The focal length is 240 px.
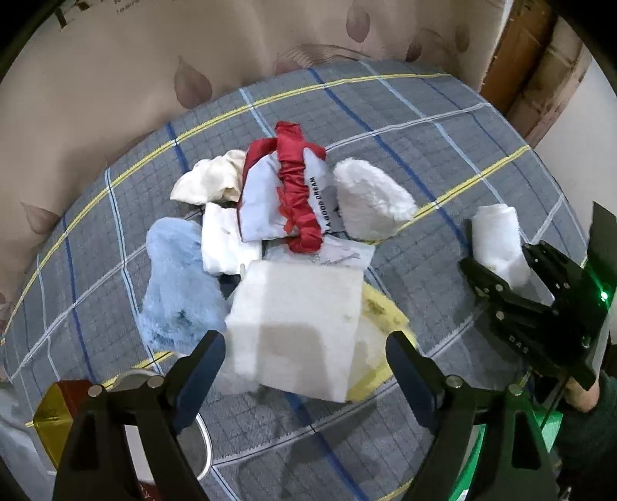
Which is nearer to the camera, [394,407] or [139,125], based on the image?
[394,407]

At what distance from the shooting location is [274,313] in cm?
12.8

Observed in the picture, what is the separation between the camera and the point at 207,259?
6.17 inches

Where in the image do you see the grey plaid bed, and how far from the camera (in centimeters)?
[443, 128], 23.9 centimeters

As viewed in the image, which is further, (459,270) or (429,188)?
(429,188)

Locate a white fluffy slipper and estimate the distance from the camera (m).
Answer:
[371, 199], 0.140 m

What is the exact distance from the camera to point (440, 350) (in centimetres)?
16.2

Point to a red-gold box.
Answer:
(58,415)

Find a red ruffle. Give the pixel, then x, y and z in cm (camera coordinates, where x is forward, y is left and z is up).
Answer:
[292,193], at (17.1, 0.9, 5.4)

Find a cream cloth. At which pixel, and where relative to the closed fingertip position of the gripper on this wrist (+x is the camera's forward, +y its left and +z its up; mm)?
[212,181], offset (38, 73, 102)

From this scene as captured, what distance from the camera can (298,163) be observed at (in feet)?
0.567

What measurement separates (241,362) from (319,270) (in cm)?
6.9

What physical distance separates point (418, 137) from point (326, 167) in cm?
14.4

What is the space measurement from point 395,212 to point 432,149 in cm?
16.3

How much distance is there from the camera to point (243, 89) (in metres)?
0.235

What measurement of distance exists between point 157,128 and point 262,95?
143mm

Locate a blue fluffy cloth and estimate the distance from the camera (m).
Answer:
(173, 278), 0.127 m

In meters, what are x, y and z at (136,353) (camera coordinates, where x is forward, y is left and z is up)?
(0.168, 0.156, -0.082)

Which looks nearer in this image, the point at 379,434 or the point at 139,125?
the point at 379,434

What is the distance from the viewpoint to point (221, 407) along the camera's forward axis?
154 millimetres

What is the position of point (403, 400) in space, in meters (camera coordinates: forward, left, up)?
(0.151, -0.077, -0.106)

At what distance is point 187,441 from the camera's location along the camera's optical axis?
13.3 centimetres

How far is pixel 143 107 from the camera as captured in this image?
0.612ft
